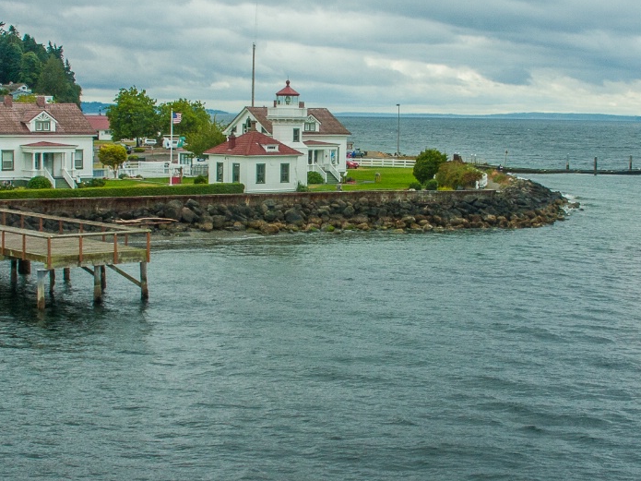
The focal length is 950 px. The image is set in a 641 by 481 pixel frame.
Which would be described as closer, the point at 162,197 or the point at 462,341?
the point at 462,341

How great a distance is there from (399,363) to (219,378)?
18.3 ft

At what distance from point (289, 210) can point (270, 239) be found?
542 cm

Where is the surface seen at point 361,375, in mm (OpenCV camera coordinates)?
(1166, 3868, 27290)

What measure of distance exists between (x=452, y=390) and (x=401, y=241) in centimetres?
2918

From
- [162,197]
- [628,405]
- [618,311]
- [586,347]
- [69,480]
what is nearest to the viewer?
[69,480]

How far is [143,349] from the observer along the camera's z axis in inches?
1166

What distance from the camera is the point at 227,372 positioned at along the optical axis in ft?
90.0

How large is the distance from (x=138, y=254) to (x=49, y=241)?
11.8 ft

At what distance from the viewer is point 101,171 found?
65.6 m

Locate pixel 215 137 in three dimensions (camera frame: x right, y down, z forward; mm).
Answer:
(-8062, -7921, 72903)

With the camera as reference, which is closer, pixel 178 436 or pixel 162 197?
pixel 178 436

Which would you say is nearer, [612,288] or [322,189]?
[612,288]

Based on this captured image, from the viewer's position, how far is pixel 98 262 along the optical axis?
34.4 m

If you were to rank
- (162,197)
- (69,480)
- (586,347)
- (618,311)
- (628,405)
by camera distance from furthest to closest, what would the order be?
(162,197), (618,311), (586,347), (628,405), (69,480)

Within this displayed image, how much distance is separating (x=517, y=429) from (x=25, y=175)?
44.0 metres

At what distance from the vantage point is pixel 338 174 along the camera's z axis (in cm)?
6981

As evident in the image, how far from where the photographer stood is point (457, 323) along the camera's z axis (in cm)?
3395

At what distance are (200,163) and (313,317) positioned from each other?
38.5 meters

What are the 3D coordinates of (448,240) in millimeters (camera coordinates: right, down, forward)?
(7538, 0, 55857)

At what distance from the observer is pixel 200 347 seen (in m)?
29.9

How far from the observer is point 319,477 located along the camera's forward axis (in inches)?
796

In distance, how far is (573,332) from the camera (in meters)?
33.1
